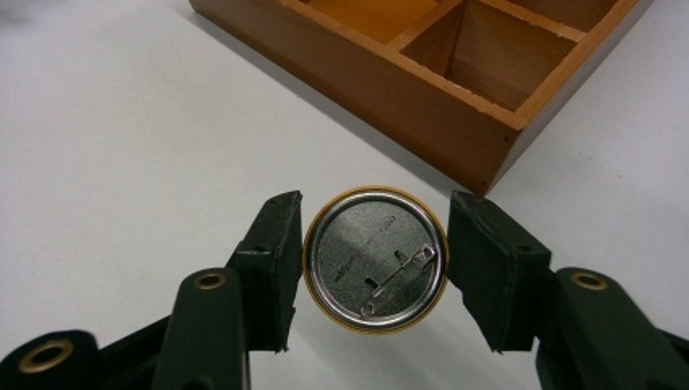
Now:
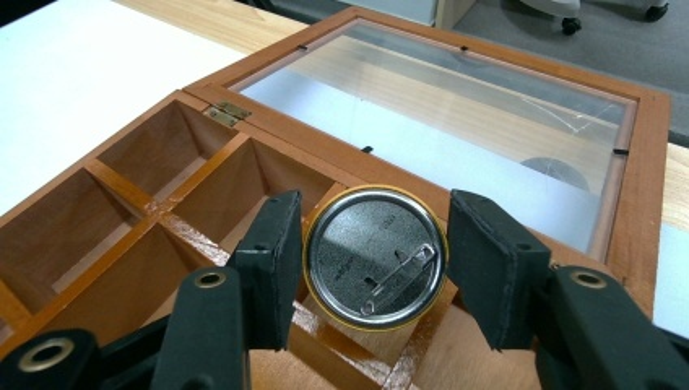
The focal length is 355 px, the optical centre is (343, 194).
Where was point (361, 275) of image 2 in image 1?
moved
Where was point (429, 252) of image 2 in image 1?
moved
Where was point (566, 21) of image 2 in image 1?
out of view
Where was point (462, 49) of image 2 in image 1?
out of view
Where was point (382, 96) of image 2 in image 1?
out of view
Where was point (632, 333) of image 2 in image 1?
on the gripper
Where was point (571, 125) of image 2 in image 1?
out of view
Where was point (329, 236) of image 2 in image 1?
moved
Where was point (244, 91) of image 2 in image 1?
out of view
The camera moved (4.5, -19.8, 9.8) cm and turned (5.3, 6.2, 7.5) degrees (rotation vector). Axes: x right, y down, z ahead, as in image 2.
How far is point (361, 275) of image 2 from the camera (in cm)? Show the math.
In image 1: it moved, so can't triangulate
Depth ~ 9.4 cm
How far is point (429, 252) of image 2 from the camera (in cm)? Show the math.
In image 1: it moved, so can't triangulate
Depth ~ 9.3 cm
